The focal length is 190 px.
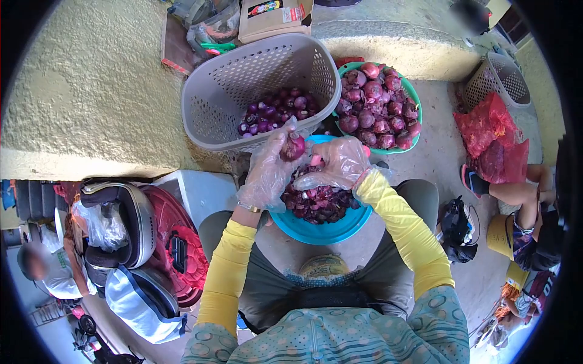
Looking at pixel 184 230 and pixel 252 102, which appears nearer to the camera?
pixel 184 230

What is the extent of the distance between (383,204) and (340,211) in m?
0.47

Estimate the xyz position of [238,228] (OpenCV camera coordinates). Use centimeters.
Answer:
(-8.3, 8.3, 32.6)

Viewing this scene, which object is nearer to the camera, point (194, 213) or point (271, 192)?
point (271, 192)

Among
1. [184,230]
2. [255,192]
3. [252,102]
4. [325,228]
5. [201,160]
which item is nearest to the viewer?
[255,192]

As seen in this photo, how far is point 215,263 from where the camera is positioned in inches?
12.50

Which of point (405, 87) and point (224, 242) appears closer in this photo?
point (224, 242)

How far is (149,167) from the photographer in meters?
0.39

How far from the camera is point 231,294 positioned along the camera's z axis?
31.2cm

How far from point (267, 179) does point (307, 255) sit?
0.64 meters

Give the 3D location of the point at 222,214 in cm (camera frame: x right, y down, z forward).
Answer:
(-14.7, 7.6, 42.2)

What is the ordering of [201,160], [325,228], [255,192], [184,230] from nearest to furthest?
[255,192]
[184,230]
[201,160]
[325,228]

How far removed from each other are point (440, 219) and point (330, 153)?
0.80 metres

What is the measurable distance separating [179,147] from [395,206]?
585mm

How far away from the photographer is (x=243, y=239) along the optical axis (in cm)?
32.8

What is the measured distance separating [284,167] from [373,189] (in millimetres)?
171

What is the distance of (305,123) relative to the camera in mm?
427

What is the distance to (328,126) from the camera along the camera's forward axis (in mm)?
804

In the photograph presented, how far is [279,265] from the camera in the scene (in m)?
0.84

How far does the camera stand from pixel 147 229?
14.13 inches

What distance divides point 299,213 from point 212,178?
1.274ft

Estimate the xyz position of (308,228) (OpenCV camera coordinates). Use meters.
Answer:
(0.094, 0.178, 0.712)

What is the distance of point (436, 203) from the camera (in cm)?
30.2
